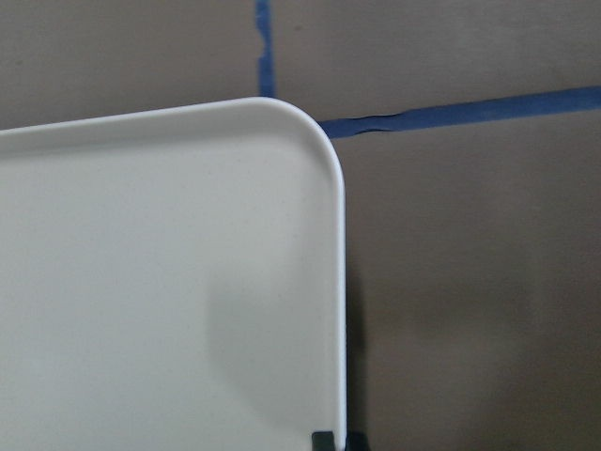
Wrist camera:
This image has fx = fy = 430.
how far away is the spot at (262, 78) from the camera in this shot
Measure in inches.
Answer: Maybe 9.8in.
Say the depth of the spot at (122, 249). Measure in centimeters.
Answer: Approximately 21.5cm.
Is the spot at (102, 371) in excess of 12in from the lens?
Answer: Nope.
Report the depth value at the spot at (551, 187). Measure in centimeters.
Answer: 19.6cm, roughly.
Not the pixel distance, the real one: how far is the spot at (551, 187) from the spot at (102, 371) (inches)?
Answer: Just about 9.1in.
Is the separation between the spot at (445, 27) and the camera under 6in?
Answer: Nope.
